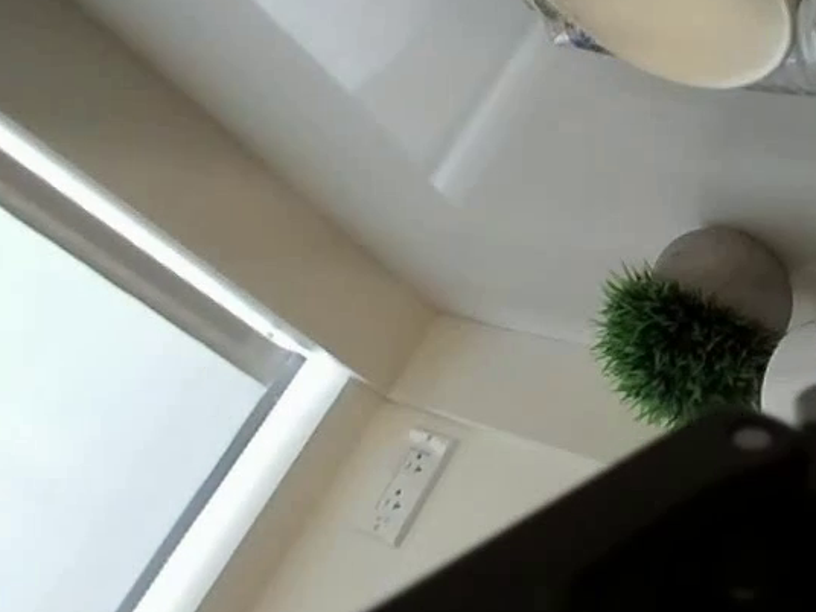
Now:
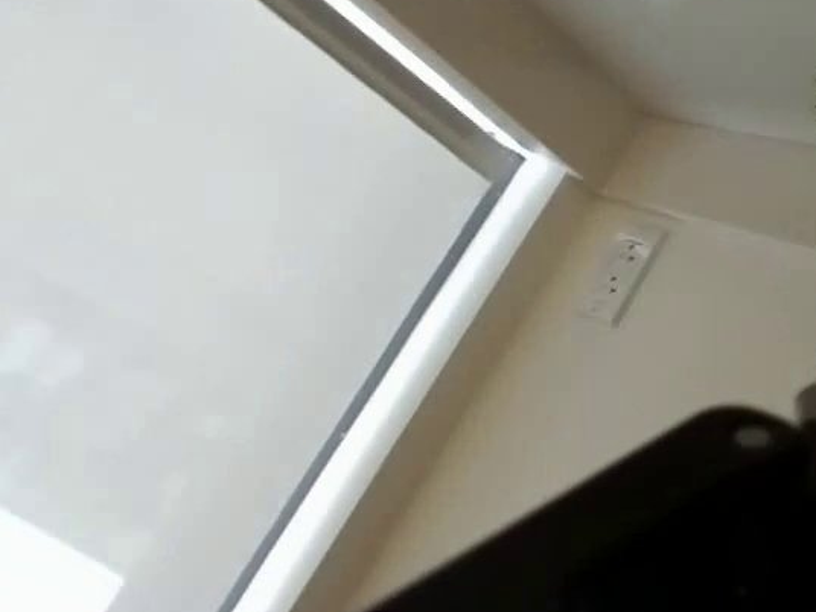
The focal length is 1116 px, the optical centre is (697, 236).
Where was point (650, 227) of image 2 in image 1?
[440, 435]
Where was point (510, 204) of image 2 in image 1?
[289, 409]
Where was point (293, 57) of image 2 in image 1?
[37, 262]
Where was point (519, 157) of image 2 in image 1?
[299, 358]
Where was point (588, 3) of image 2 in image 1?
[370, 207]
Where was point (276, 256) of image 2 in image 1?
[8, 483]
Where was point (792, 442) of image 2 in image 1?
on the gripper
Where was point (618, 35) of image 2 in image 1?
[403, 238]
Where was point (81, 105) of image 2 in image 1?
out of view
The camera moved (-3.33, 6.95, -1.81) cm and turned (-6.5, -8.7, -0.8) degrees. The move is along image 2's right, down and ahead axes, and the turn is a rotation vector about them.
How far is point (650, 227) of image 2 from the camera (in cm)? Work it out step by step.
Same point in image 1: (440, 435)
Lens distortion: small
Corrected for the turn = (440, 435) rotated by (6.5, 8.7, 0.8) degrees = (614, 301)
Shift in y = 301 - 227 = 74 px
Pixels from centre = 301 - 236 = 65 px
Depth = (focal length * move down - pixels from centre * move ahead) / shift = (1116 * 6.95 - 65 * (-1.81)) / 74 = (7756.2 - (-117.65)) / 74 = 7873.85 / 74 = 106.4 cm
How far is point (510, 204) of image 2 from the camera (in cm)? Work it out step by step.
Same point in image 1: (289, 409)
Lens distortion: small
Corrected for the turn = (289, 409) rotated by (6.5, 8.7, 0.8) degrees = (474, 272)
Shift in y = 272 - 204 = 68 px
Pixels from centre = 272 - 236 = 36 px
Depth = (focal length * move down - pixels from centre * move ahead) / shift = (1116 * 6.95 - 36 * (-1.81)) / 68 = (7756.2 - (-65.16)) / 68 = 7821.36 / 68 = 115.0 cm
